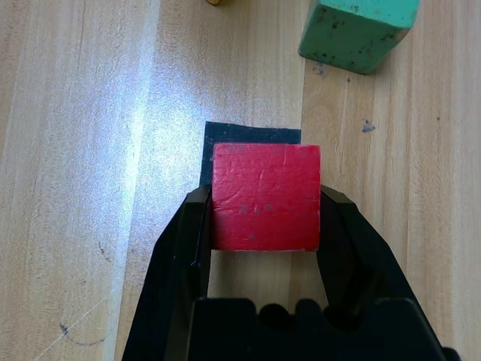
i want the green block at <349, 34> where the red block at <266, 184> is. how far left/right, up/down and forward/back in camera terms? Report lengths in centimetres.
Left by 4 centimetres, then down by 7 centimetres, then back by 2 centimetres.
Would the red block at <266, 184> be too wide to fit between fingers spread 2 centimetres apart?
Yes.
